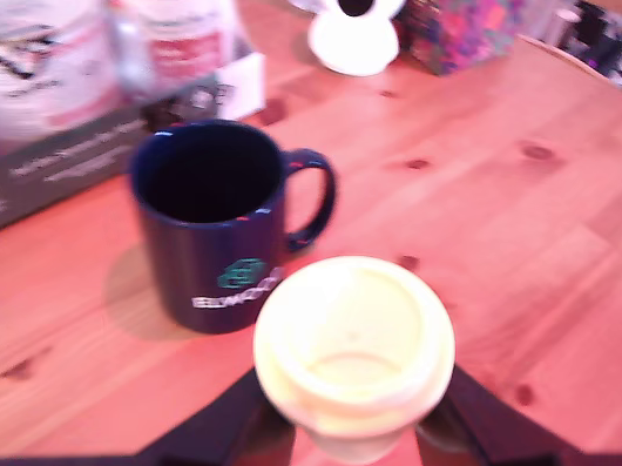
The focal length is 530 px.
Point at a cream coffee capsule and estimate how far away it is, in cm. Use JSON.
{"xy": [355, 336], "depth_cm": 9.5}
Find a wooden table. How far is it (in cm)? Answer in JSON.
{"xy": [562, 218], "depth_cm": 40.6}
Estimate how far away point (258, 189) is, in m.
0.318
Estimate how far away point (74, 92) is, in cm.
33.6
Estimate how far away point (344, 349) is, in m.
0.093
